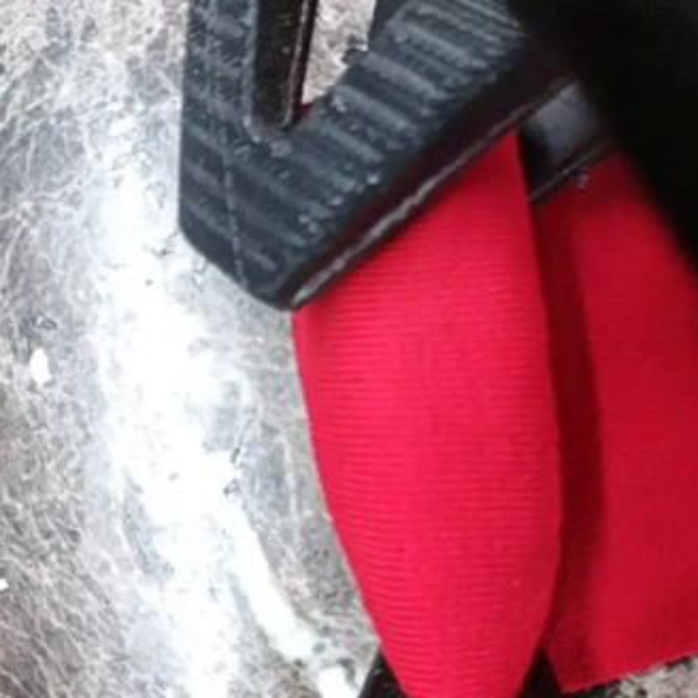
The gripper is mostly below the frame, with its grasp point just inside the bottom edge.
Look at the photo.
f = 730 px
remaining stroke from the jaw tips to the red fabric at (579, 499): 20 mm
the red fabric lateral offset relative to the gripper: 15 mm to the right
